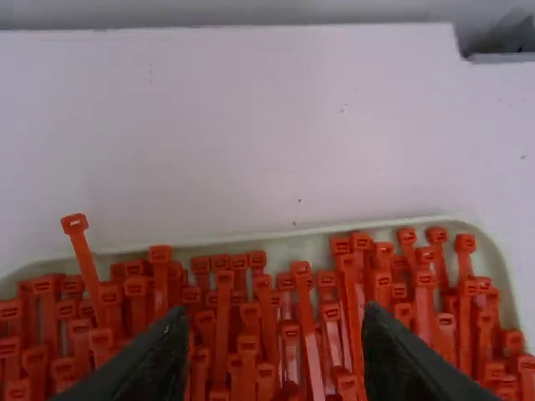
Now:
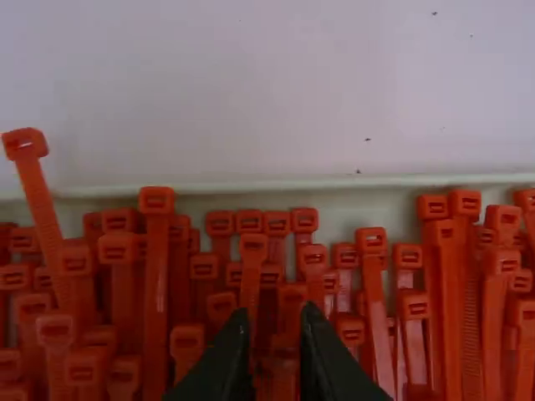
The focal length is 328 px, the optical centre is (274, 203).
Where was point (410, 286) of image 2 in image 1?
[330, 298]
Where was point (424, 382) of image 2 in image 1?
[340, 363]
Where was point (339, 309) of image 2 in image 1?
[284, 317]
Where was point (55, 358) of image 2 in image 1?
[100, 358]
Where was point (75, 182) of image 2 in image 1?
[101, 242]
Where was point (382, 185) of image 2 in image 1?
[307, 232]
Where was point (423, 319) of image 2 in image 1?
[337, 320]
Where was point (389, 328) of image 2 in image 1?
[316, 328]
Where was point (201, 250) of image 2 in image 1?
[189, 283]
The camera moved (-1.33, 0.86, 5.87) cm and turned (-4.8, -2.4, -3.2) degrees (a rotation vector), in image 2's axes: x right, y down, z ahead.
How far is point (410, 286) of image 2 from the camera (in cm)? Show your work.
In image 1: (330, 298)
Lens distortion: small
Corrected for the turn = (330, 298) rotated by (4.8, 2.4, 3.2) degrees = (338, 273)
Disparity in x = 338 - 410 = -72 px
Pixels from centre = 338 - 274 = 64 px
Depth = (focal length * move right - pixels from centre * move ahead) / disparity = (328 * (-1.33) - 64 * 5.87) / (-72) = (-436.24 - 375.68) / (-72) = -811.92 / (-72) = 11.3 cm
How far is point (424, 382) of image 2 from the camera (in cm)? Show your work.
In image 1: (340, 363)
Lens distortion: small
Corrected for the turn = (340, 363) rotated by (4.8, 2.4, 3.2) degrees = (344, 335)
Disparity in x = 344 - 424 = -80 px
Pixels from centre = 344 - 274 = 70 px
Depth = (focal length * move right - pixels from centre * move ahead) / disparity = (328 * (-1.33) - 70 * 5.87) / (-80) = (-436.24 - 410.9) / (-80) = -847.14 / (-80) = 10.6 cm
